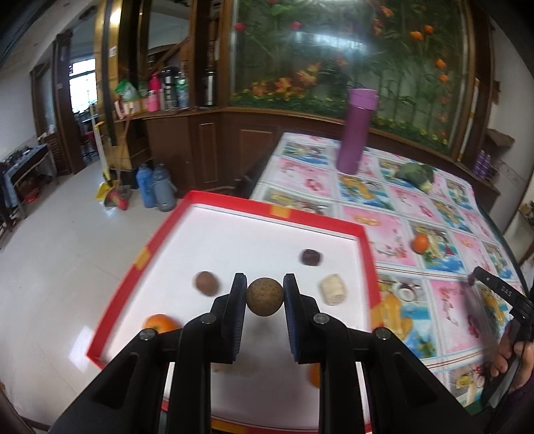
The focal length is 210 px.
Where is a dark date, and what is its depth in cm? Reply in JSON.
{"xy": [311, 257], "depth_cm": 24.0}
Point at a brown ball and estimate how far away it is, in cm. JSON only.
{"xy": [207, 283], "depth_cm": 18.9}
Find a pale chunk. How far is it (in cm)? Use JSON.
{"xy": [332, 289], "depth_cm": 20.0}
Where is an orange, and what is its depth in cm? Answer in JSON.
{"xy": [159, 324], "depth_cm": 14.0}
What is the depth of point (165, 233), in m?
0.240
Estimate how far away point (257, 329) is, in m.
0.180
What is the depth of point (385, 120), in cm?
111.4
